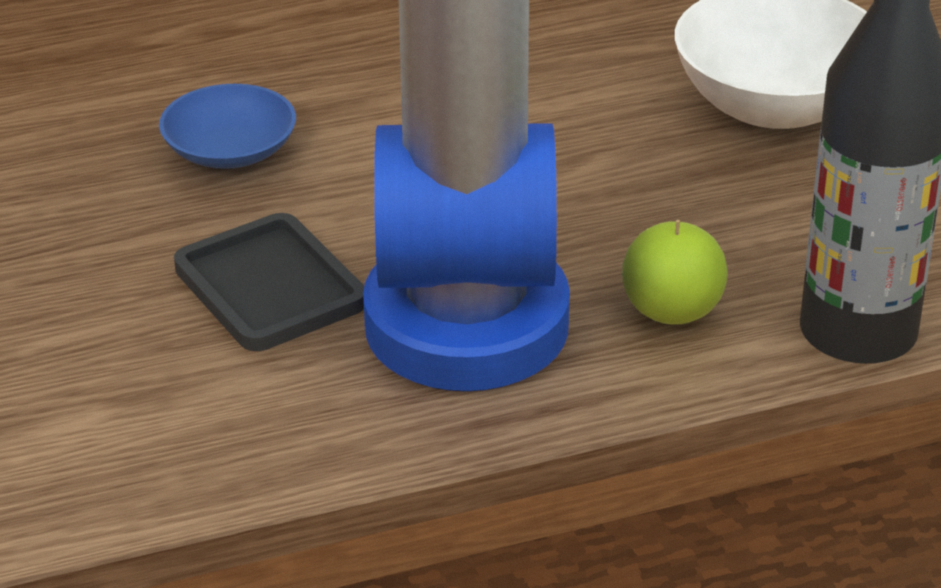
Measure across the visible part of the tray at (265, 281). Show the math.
Actual span ≈ 9.4 cm
Edges: (205, 306), (333, 255)
Span in the image = √((333 - 205)² + (306 - 255)²) = 138 px
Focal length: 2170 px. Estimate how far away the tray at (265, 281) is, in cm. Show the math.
Depth = focal length · actual span / span in the image = 2170 · 9.4 / 138 = 147.8 cm
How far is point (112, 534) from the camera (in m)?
1.25
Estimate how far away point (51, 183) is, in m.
1.53
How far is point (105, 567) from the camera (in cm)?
123.6
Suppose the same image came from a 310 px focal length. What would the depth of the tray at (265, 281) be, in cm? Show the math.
Depth = focal length · actual span / span in the image = 310 · 9.4 / 138 = 21.1 cm
